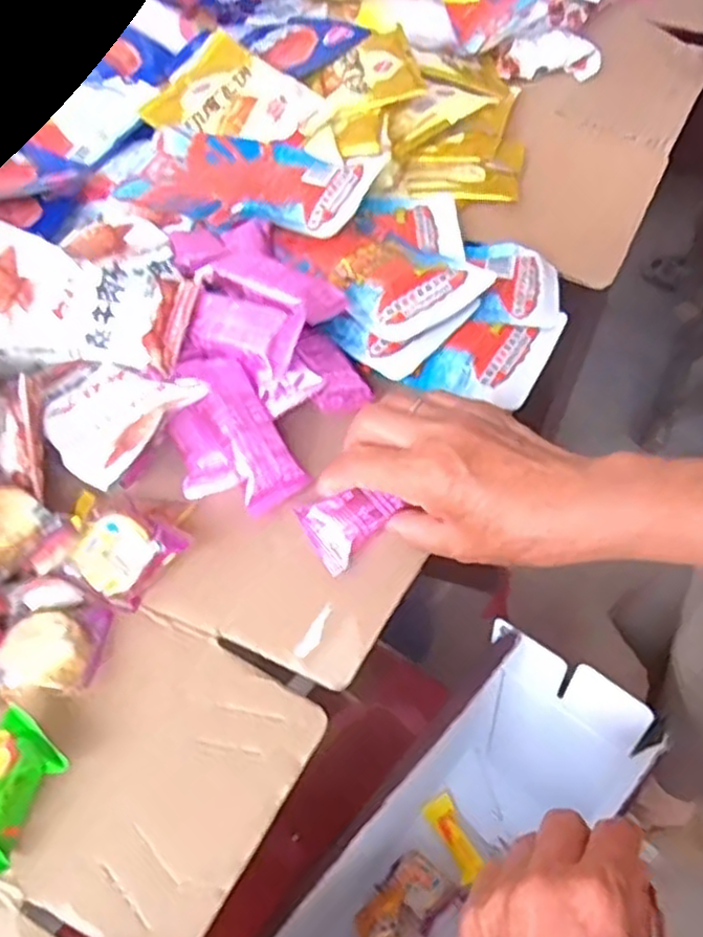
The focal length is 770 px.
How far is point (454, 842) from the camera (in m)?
0.624
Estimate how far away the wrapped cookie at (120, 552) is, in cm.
40.1
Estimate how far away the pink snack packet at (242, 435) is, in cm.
44.5
